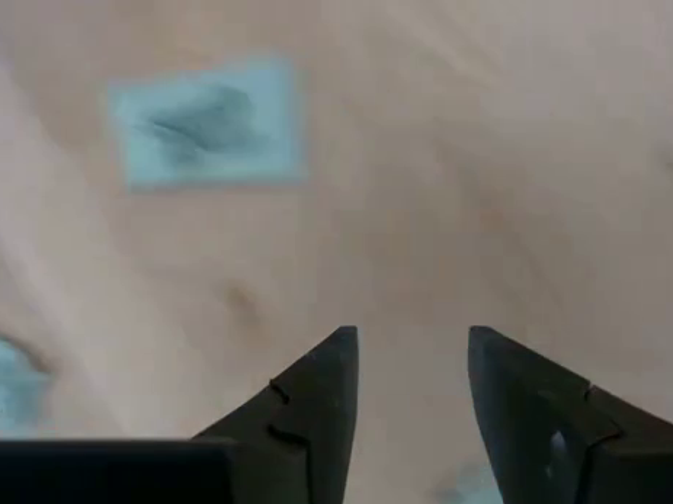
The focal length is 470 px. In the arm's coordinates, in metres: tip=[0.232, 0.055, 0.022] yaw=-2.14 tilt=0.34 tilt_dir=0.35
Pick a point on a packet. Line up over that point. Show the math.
Packet: at (208, 124)
Spot straight below the gripper: (430, 311)
Gap right in the picture ≈ -0.071 m
Gap up in the picture ≈ 0.055 m
Picture right, in the arm's axes = (cos(yaw), sin(yaw)) = (cos(-2.14), sin(-2.14)) = (-0.539, -0.842)
Picture up, in the arm's axes = (-sin(yaw), cos(yaw)) = (0.842, -0.539)
Move = gap right × picture right + gap up × picture up = -0.071 × (-0.539, -0.842) + 0.055 × (0.842, -0.539) = (0.085, 0.030) m
New position = tip + move = (0.232, 0.055) + (0.085, 0.030) = (0.317, 0.085) m
Length of the move = √(0.085² + 0.030²) = 0.090 m
Lined up to begin with (within 0.02 m)? 0.090 ≥ 0.02, so no
